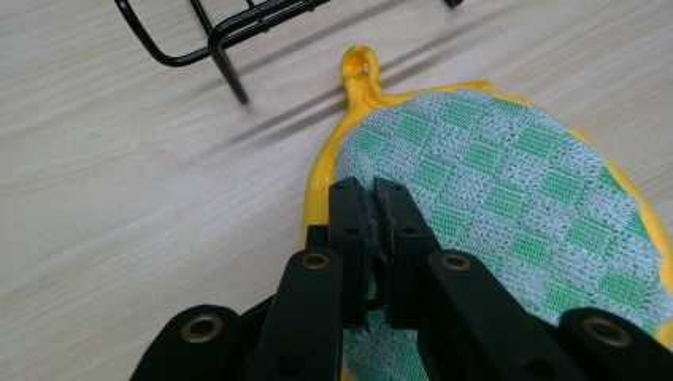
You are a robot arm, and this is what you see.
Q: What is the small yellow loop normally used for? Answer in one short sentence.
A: It is used for hanging the item on a hook.
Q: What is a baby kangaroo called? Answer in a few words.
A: It's called a joey
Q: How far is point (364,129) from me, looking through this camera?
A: Approx. 4.0 inches.
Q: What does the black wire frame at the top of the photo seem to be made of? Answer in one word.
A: Metal
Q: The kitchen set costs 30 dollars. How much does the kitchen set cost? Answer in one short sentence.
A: The kitchen set costs 30 dollars.
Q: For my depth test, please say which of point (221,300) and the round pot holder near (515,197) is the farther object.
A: Point (221,300).
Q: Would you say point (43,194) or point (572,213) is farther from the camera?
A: Point (43,194).
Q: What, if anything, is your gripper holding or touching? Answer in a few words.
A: A checked pot holder
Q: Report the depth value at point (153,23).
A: Approx. 6.4 inches.
